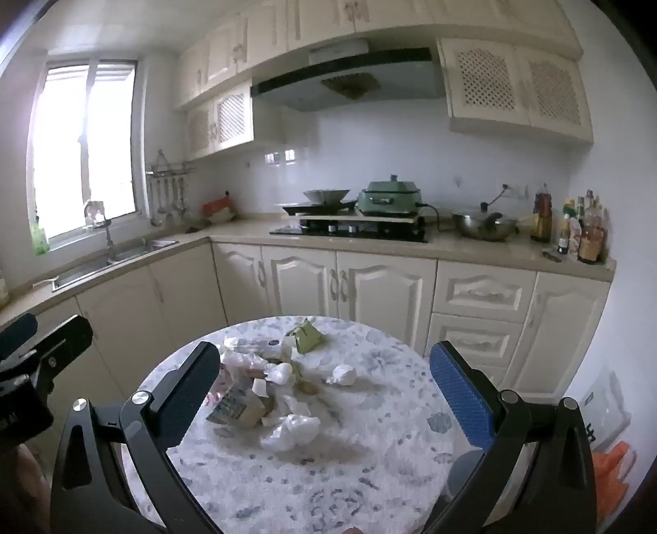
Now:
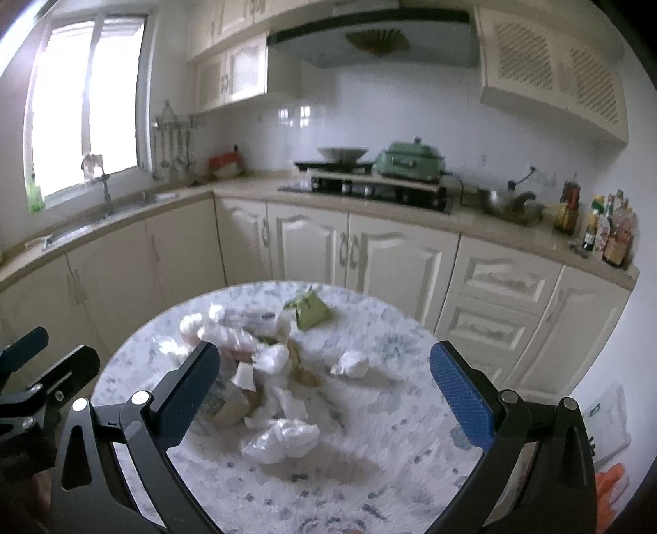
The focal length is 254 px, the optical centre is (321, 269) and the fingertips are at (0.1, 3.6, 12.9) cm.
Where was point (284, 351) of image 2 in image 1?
[288, 366]
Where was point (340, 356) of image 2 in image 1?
[333, 370]
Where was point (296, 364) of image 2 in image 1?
[299, 378]
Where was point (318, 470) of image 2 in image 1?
[321, 455]
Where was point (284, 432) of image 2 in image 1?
[293, 422]
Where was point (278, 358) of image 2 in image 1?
[284, 372]
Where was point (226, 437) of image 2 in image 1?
[247, 436]
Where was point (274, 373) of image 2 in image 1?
[282, 384]
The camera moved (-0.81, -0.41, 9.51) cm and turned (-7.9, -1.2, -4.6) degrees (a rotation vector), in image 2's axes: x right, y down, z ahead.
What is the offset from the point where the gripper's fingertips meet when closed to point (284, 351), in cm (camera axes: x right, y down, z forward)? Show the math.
Same point in image 1: (288, 366)
Lens distortion: too large to triangulate
Depth ~ 28.6 cm
Right of the camera ~ -4.4 cm
Down from the camera ~ 9.5 cm
From the fingertips = (right, down, depth) - fingertips = (-4.4, 9.5, 28.6) - (0.1, 3.6, 12.9) = (-4.5, 5.9, 15.7) cm
Between the fingers? no
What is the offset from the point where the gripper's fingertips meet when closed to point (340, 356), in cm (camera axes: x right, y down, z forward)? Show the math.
Same point in image 1: (333, 370)
Lens distortion: too large to triangulate
Depth ~ 34.4 cm
Right of the camera ~ 2.6 cm
Down from the camera ~ 12.2 cm
From the fingertips = (right, down, depth) - fingertips = (2.6, 12.2, 34.4) - (0.1, 3.6, 12.9) = (2.5, 8.6, 21.5) cm
Between the fingers? no
